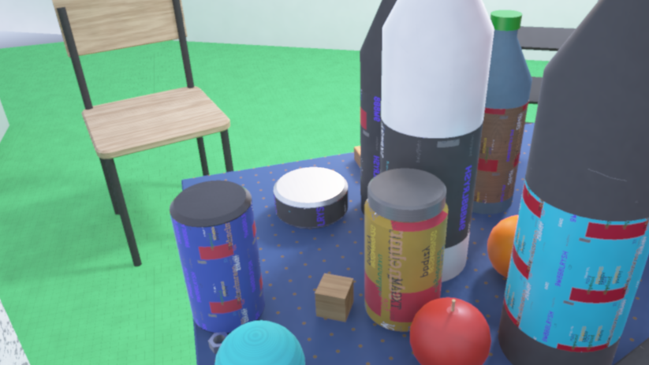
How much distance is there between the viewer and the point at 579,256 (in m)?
0.357

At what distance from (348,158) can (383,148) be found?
0.852 feet

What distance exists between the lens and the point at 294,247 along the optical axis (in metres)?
0.581

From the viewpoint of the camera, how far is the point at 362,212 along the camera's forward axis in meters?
0.634

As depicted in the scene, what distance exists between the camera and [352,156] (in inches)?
29.60

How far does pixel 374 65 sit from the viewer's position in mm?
524

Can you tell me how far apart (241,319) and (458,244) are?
0.687 feet

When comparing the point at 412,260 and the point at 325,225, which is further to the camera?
the point at 325,225

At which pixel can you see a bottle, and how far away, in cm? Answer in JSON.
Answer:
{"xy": [502, 117], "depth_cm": 56.0}

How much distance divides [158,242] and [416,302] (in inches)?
68.97

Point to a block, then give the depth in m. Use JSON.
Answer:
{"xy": [334, 297], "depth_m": 0.475}

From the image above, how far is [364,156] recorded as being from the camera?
1.930 ft

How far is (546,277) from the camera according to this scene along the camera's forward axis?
37.9cm

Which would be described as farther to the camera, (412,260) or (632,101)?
(412,260)

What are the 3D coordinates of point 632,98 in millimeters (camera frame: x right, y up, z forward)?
(168, 46, 300)

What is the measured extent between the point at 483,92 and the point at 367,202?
0.130 meters

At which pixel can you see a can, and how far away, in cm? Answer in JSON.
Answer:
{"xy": [311, 198], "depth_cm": 59.9}

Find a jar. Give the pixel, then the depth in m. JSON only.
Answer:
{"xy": [403, 245], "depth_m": 0.419}

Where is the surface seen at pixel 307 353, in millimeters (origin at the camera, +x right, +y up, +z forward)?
(-14, -143, 457)

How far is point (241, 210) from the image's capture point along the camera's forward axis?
42.9cm

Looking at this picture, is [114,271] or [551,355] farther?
[114,271]
